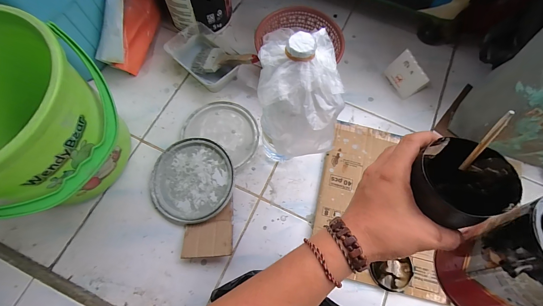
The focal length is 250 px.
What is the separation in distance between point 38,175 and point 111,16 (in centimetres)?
39.0

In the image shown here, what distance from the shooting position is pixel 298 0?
0.736 metres

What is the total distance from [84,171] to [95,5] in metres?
0.430

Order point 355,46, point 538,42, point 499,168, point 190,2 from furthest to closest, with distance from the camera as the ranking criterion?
point 355,46 → point 190,2 → point 538,42 → point 499,168

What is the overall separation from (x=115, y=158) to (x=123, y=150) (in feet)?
0.102

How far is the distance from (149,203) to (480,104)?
747 mm

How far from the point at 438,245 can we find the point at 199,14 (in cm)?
67.5

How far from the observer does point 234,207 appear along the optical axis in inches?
20.42

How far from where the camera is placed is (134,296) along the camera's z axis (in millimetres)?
466

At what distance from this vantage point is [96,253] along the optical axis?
1.619ft

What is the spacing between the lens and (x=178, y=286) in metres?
0.469

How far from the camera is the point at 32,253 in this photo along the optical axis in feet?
1.630

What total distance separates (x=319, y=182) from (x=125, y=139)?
0.432 metres

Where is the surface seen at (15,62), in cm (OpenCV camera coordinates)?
(-75.8, -26.7, 72.7)

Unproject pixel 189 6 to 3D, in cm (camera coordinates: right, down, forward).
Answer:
(-20.0, -35.6, 60.0)

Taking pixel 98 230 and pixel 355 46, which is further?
pixel 355 46

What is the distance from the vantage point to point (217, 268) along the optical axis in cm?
48.3

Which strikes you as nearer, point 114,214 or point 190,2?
point 114,214

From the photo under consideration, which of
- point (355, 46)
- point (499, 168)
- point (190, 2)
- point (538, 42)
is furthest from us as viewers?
point (355, 46)

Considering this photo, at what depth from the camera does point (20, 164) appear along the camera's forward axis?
320mm

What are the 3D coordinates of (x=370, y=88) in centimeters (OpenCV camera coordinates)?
(25.9, -16.7, 64.1)

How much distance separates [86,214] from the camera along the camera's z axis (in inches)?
20.11

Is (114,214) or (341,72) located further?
(341,72)
